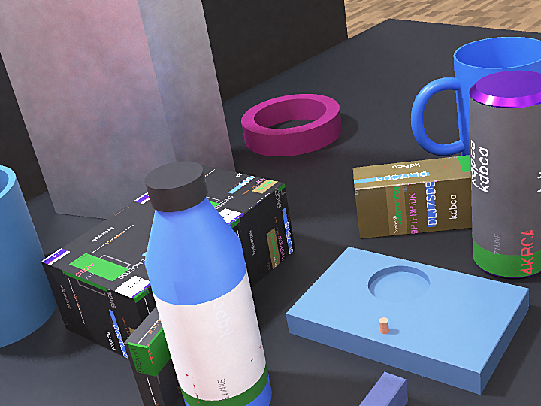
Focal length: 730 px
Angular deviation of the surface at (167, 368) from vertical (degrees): 0
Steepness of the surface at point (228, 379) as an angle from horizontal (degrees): 90
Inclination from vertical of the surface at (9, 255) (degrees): 0
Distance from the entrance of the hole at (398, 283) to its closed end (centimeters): 0.5
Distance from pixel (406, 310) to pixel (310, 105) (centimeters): 36.7
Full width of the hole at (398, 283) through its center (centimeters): 4.1
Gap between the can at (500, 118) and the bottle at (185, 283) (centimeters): 17.2
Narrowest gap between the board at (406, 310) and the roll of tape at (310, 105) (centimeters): 20.3
